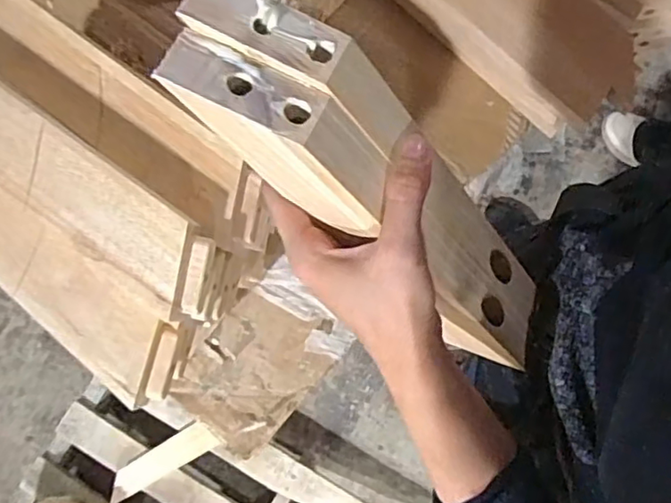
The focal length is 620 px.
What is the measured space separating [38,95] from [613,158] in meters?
1.21

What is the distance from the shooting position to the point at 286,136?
0.917 ft

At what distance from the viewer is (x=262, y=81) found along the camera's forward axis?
0.29 meters

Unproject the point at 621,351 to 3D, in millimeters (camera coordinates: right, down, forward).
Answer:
(142, 49, 288)

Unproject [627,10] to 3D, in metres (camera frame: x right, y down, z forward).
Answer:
(0.289, -0.239, 0.589)

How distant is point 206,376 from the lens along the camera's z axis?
712 millimetres

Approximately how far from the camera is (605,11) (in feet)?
1.96

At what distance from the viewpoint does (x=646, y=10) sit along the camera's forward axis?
1.921 feet

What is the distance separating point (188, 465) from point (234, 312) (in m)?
0.73

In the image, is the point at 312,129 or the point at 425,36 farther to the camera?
the point at 425,36

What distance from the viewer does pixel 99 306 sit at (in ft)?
1.53

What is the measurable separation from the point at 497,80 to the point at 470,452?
46.8cm

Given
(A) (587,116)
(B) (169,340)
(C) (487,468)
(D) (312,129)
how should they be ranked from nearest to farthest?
(D) (312,129) → (C) (487,468) → (B) (169,340) → (A) (587,116)

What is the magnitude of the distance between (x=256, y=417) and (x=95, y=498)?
0.78 meters

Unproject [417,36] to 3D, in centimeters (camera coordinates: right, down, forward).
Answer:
(9.5, -24.2, 70.3)

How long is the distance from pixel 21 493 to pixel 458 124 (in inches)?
46.34

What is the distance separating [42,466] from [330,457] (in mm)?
577

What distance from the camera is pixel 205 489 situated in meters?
1.30

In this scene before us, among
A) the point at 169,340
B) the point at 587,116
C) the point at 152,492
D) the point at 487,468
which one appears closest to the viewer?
the point at 487,468

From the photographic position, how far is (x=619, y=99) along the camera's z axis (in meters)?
0.60

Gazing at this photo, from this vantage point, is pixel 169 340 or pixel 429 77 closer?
pixel 169 340

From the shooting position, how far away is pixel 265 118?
0.923ft

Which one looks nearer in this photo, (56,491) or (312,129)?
(312,129)
